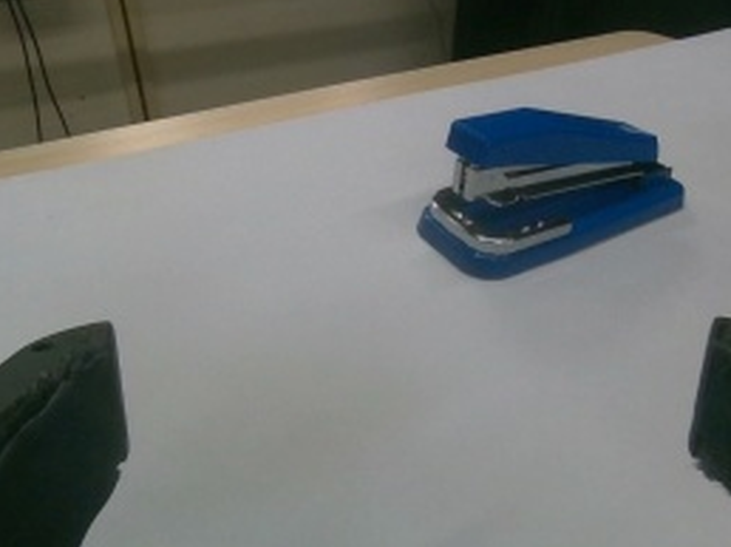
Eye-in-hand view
Estimate the stapler near (565,182)'s real width, not how big it looks in the image. [metres] A rough figure will do.
The stapler near (565,182) measures 0.07 m across.

Along whichever side is longest, how long is the stapler near (565,182) (metres)? A rough figure will do.
The longest visible dimension of the stapler near (565,182) is 0.12 m.

Depth reading at the stapler near (565,182) (metres)? A rough figure will do.
In camera coordinates, the stapler near (565,182) has a depth of 0.28 m.

